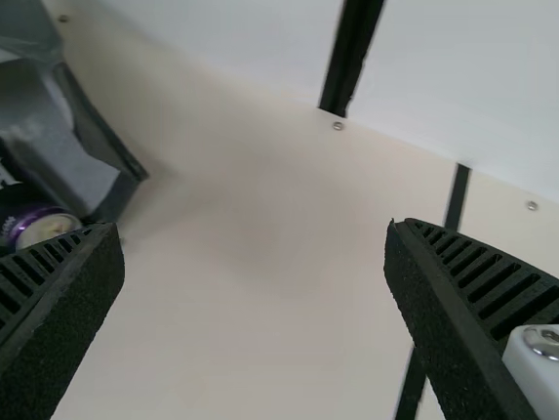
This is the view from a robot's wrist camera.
3D dist pixel (74, 308) to pixel (134, 400): 28 cm
pixel (206, 78) range from camera: 52 cm
nearer the camera, pixel (74, 308) or pixel (459, 177): pixel (74, 308)
pixel (88, 91) compared to pixel (121, 161), nearer: pixel (121, 161)
pixel (134, 400) camera distance: 32 cm
pixel (158, 214) distance from lens: 41 cm
pixel (459, 177) → pixel (206, 78) length: 35 cm
